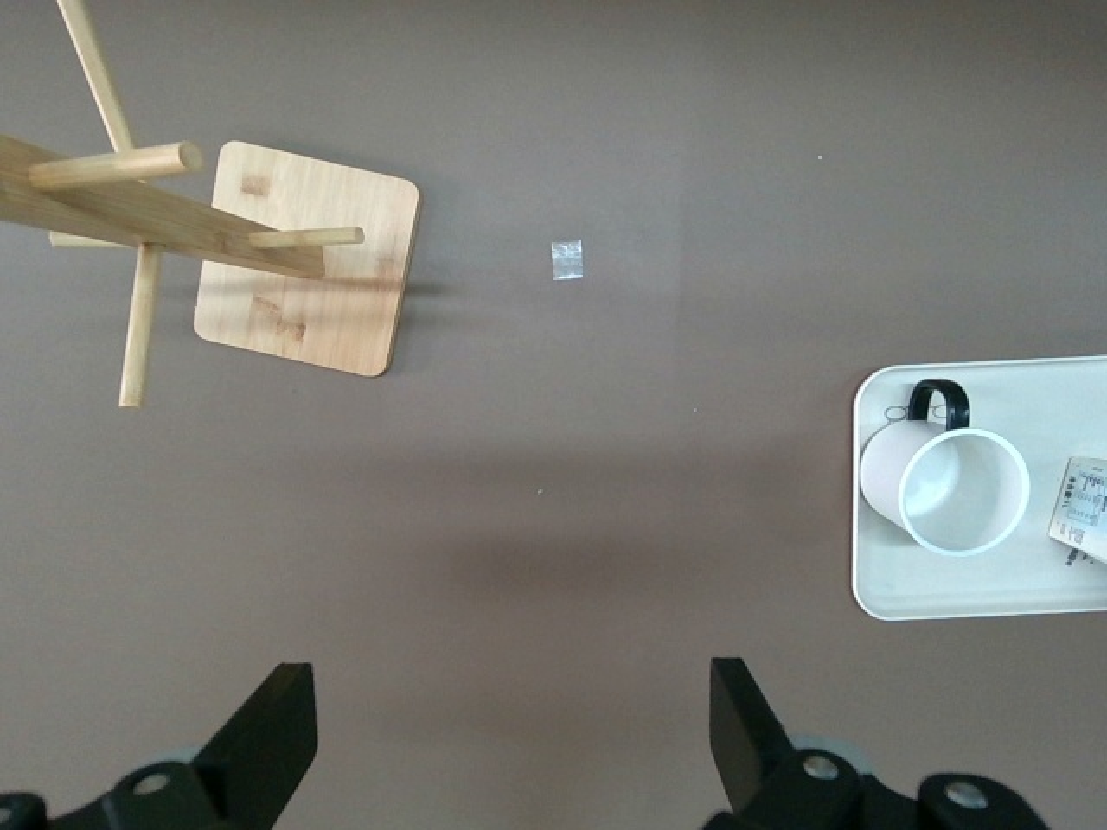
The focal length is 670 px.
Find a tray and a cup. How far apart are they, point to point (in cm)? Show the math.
Tray: at (1047, 405), depth: about 55.2 cm
Cup: at (952, 483), depth: about 56.3 cm
Gap across the image: about 9.9 cm
Depth gap = 56.3 - 55.2 = 1.1 cm
Straight-line distance = sqrt(gap across the image^2 + depth gap^2) = sqrt(9.9^2 + 1.1^2) = 10.0 cm
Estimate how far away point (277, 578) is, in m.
0.575
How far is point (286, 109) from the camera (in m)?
0.524
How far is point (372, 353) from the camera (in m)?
0.541
